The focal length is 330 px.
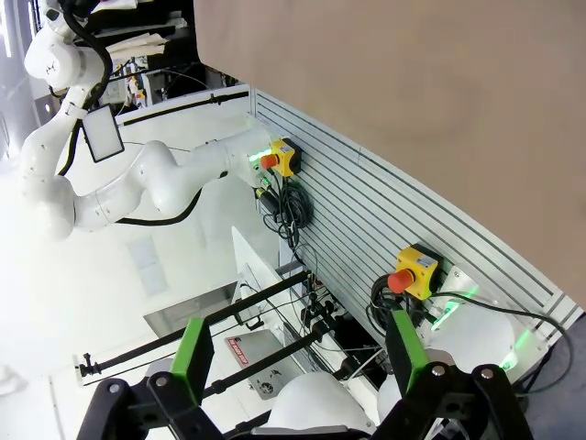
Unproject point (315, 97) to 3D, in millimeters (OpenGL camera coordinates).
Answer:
(38, 206, -534)

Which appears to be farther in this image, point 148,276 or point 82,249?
point 148,276

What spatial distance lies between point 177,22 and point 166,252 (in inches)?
51.68

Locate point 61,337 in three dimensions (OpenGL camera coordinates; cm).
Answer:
(-140.9, -70.9, -159.1)

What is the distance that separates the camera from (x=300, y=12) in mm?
475

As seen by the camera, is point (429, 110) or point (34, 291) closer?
point (429, 110)

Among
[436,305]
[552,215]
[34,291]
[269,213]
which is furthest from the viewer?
[34,291]

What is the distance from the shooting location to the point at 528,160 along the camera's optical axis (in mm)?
267

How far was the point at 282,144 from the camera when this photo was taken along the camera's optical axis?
0.905 m

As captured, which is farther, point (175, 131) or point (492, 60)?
point (175, 131)

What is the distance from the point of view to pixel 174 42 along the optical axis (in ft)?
7.869

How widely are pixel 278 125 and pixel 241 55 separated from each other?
0.282 m

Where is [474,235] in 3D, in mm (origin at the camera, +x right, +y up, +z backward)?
(305, -24, -503)

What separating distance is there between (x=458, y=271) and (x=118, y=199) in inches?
30.81

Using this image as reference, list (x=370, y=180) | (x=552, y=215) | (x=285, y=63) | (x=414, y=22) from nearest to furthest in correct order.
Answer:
(x=552, y=215)
(x=414, y=22)
(x=285, y=63)
(x=370, y=180)

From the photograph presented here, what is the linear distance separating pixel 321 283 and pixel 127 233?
105.0 cm

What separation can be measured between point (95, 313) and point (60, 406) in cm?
84.1

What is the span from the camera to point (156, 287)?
5.884ft

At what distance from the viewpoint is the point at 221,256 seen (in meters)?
1.913

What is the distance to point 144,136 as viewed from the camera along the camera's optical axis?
115.0 centimetres

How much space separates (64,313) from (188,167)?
1.393m

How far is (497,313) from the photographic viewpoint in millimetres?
476

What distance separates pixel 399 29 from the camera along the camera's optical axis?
0.339 metres
